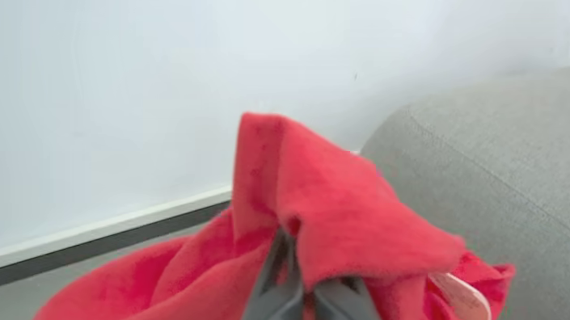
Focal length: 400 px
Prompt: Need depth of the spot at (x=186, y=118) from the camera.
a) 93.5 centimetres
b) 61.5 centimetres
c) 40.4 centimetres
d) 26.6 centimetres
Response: b

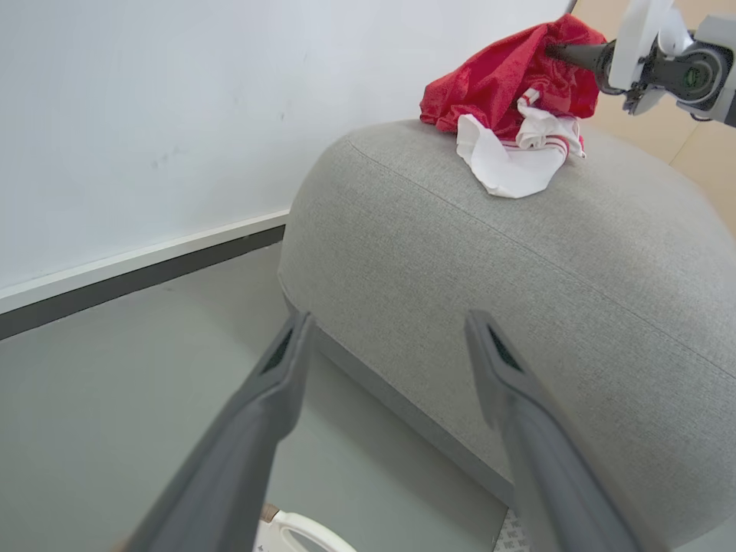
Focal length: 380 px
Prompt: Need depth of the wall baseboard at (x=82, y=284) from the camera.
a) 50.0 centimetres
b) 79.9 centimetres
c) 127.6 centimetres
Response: a

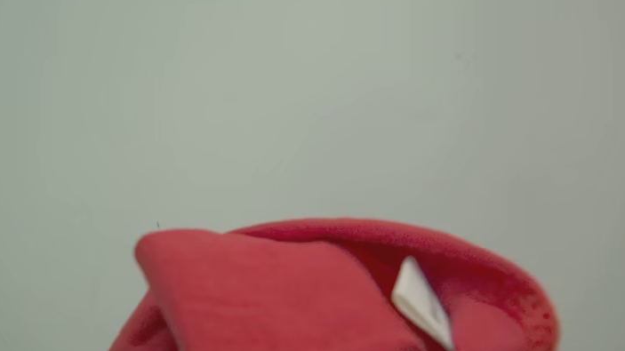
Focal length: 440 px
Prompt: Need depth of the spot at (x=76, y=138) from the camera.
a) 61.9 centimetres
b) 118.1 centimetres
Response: a

